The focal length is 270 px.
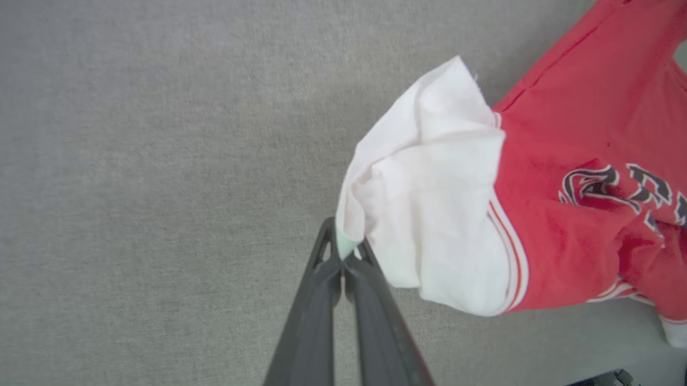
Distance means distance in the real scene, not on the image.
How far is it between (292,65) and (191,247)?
14.7cm

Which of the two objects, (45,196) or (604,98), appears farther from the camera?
(604,98)

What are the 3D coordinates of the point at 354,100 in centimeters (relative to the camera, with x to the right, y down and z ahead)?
(0.9, -7.0, 19.9)

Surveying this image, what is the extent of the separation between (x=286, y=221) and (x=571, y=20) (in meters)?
0.308

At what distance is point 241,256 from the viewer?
0.600ft

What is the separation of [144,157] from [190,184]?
3.7cm

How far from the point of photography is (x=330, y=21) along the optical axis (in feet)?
0.666

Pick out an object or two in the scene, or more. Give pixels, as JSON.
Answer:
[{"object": "white sleeve", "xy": [432, 202]}]

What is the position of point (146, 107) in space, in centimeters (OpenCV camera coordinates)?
(-13.8, -6.0, 18.3)

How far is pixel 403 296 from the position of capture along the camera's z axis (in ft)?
0.664

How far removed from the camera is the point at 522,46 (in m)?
0.217

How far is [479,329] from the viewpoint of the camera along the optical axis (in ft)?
0.697

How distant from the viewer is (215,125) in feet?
0.612

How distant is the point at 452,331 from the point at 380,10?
260 millimetres

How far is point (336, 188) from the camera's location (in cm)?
19.2

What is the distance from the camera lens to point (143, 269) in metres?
0.173
